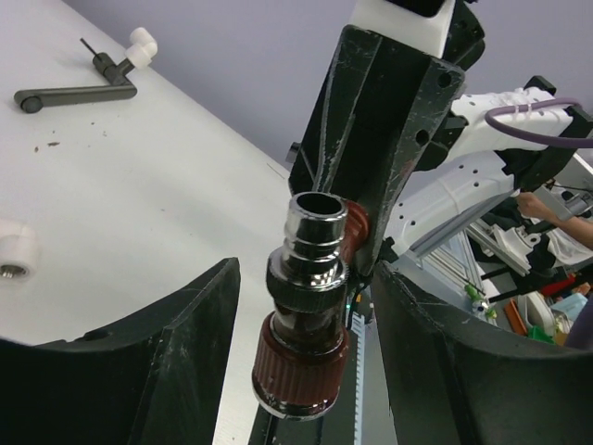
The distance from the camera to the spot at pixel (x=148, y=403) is 6.7 centimetres.
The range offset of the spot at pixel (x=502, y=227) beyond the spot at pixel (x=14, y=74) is 91.7 centimetres.
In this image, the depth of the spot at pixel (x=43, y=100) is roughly 48.7 centimetres.
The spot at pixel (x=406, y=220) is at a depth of 53.4 centimetres.
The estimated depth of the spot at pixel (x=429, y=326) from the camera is 8.3 centimetres.
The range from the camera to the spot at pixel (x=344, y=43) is 19.1 centimetres.
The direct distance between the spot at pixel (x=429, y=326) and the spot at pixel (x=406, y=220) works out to 46.9 centimetres.
